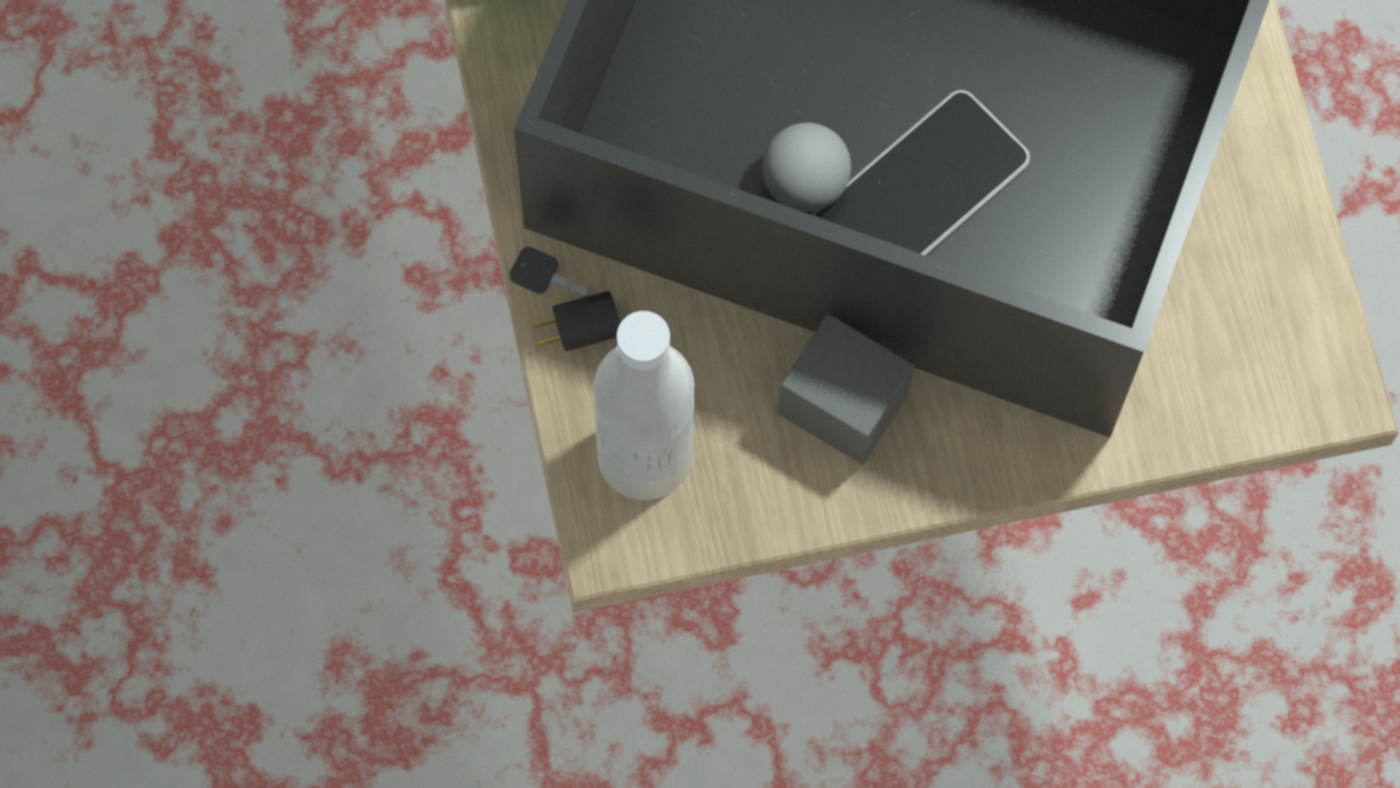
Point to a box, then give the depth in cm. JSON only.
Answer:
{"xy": [845, 389], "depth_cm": 227.5}

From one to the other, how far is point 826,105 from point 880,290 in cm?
20.5

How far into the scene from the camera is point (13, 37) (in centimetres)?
337.2

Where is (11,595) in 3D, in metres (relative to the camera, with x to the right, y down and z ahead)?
(-0.601, 0.176, 3.208)

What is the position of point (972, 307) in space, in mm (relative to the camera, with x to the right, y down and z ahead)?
(164, -52, 2205)

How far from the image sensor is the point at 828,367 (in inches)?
89.75

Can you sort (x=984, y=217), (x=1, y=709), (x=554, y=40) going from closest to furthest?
(x=554, y=40) → (x=984, y=217) → (x=1, y=709)

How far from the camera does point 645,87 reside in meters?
2.399

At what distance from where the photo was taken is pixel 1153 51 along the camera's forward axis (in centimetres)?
241.1

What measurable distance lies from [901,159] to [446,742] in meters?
0.980

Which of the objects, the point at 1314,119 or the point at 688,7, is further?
the point at 1314,119

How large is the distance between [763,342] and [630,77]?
0.660 feet

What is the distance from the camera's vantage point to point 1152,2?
2.409 metres

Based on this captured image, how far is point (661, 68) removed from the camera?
94.61 inches

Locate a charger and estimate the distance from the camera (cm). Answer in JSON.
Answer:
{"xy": [583, 321], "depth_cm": 233.0}

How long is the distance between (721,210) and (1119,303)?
30.0 cm

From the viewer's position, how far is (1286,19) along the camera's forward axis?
3391mm

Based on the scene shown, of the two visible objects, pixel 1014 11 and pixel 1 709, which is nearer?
pixel 1014 11

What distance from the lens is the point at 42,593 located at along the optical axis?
3209 millimetres
